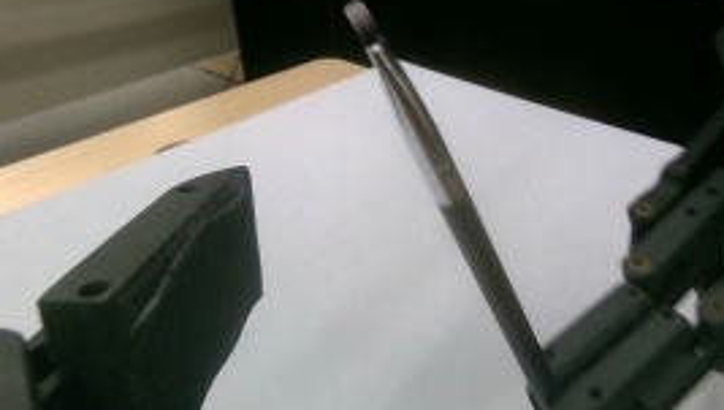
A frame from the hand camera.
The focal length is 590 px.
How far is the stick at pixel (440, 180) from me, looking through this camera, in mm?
I'd estimate 98 mm.

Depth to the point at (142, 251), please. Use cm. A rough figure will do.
Somewhere near 7 cm.

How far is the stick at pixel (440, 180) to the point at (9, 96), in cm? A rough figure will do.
It's about 162 cm.

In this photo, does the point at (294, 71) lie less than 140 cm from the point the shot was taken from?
yes

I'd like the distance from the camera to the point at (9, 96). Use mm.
Close to 1469 mm.

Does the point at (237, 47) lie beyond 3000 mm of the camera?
no

